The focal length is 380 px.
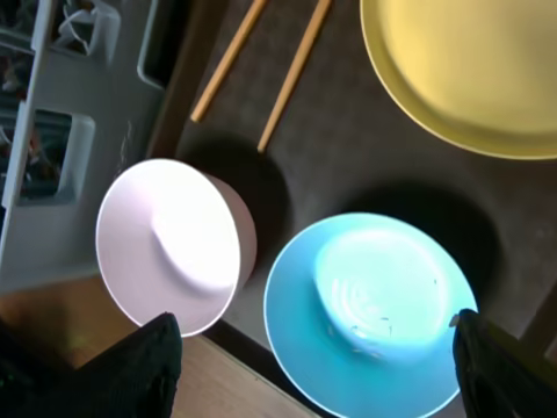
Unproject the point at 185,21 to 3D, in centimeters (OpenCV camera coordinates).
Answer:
(-7.0, -14.2, 29.0)

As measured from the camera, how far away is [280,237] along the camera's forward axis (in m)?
0.272

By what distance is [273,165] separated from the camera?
0.889 ft

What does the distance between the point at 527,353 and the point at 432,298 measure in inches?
6.74

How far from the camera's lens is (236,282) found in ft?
0.772

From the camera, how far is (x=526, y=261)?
20.8 cm

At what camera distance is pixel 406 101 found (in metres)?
0.219

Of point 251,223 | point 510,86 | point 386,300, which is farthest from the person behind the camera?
point 251,223

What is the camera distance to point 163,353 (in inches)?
3.59

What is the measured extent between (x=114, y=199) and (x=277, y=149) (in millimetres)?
120

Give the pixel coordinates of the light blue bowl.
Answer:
[366,314]

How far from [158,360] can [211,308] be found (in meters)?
0.188

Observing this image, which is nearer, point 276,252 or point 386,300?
point 386,300

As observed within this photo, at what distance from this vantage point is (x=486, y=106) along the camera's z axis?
209 millimetres

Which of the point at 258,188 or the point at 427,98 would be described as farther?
the point at 258,188

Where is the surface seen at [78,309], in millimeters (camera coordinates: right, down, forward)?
(-185, 93, 365)

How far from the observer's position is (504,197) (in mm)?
211

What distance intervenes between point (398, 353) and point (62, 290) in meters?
0.312
